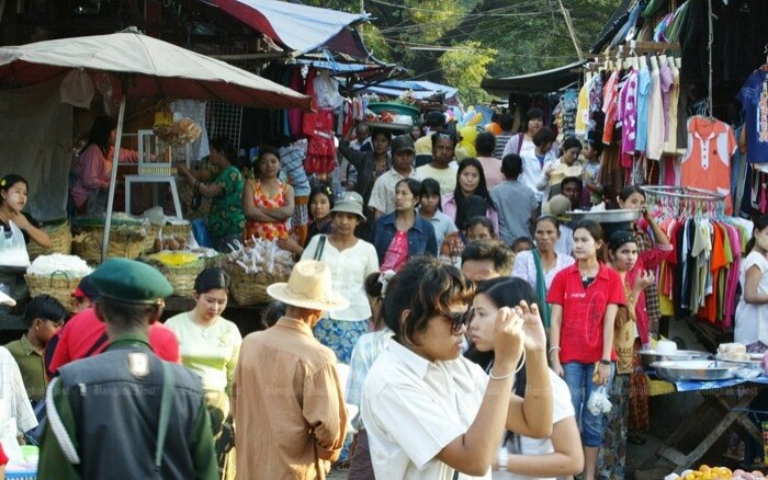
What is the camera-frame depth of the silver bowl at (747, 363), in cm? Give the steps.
Edge pixels: (716, 357), (763, 360)
Actual size parallel to the image plane: about 36.6 cm
Size in the image = sqrt((763 - 716)^2 + (360 - 357)^2) = 47 px
Focal length: about 1270 px
Distance from the camera = focal length * actual size / size in the image = 1270 * 36.6 / 47 = 989.0 cm
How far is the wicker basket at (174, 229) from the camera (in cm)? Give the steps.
Edge pixels: (162, 227), (190, 230)
Actual size parallel to the image plane: about 24.2 cm
Size in the image = sqrt((190 - 162)^2 + (230 - 227)^2) = 28 px
Distance from the camera = focal length * actual size / size in the image = 1270 * 24.2 / 28 = 1097.6 cm
